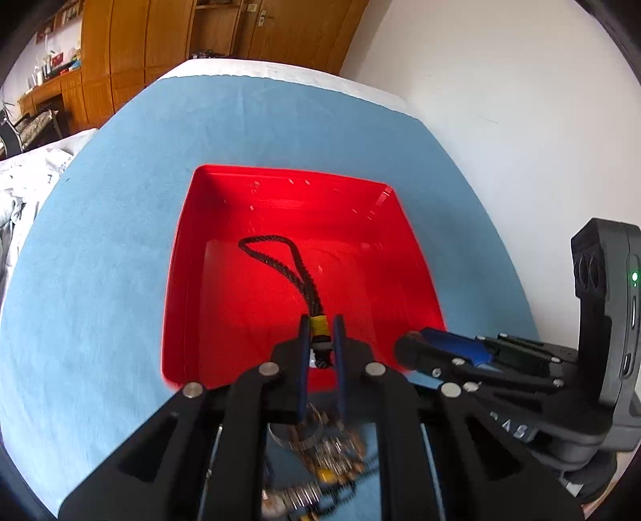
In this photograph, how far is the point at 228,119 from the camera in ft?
1.336

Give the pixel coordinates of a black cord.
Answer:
(297,273)

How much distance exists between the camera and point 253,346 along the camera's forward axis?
0.716 ft

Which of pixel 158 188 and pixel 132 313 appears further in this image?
pixel 158 188

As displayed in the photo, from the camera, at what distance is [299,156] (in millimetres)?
393

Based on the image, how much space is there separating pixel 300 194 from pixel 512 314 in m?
0.442

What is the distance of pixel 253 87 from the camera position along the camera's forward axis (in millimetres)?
525

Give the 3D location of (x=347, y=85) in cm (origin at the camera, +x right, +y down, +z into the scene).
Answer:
(9.9, -65.4, 73.6)

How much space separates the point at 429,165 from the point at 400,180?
16.7 cm

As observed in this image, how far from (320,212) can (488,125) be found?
0.660 metres

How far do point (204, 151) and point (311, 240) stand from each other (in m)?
0.238

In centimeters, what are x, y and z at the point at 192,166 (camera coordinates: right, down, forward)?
(-19.3, -14.6, 31.6)

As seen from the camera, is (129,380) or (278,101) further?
(278,101)

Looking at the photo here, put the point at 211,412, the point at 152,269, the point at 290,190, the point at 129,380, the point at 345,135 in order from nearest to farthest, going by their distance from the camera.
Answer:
the point at 211,412 < the point at 129,380 < the point at 152,269 < the point at 290,190 < the point at 345,135

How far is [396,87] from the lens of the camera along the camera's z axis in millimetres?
1009

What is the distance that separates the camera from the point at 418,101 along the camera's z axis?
33.49 inches

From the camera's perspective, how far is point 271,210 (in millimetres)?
312

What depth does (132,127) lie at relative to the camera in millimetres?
332
